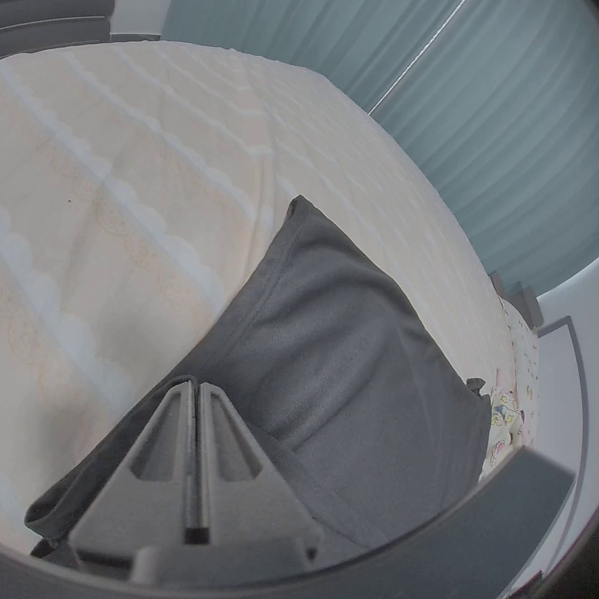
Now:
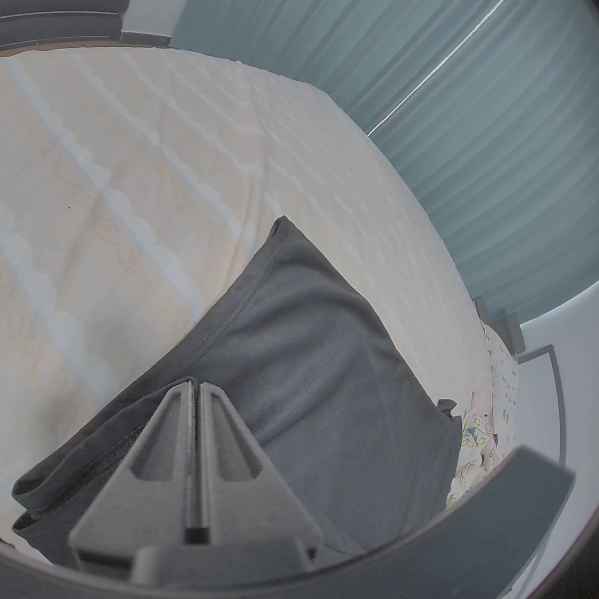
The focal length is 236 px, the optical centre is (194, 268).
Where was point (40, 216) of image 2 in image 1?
[38, 213]
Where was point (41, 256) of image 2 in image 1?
[41, 254]
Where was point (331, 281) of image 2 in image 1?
[356, 261]
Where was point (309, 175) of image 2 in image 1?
[318, 155]
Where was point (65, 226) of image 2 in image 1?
[65, 220]
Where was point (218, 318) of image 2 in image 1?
[243, 308]
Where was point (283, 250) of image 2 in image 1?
[304, 231]
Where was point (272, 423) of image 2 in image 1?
[309, 417]
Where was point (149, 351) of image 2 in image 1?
[169, 351]
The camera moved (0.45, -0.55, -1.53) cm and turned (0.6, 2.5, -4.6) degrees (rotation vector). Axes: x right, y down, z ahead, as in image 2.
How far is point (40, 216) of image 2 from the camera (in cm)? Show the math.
Same point in image 1: (38, 213)
Lens distortion: too large to triangulate
Depth by eye ≈ 13.5 cm
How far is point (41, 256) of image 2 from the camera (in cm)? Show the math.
Same point in image 1: (41, 254)
Lens distortion: too large to triangulate
Depth by eye ≈ 12.6 cm
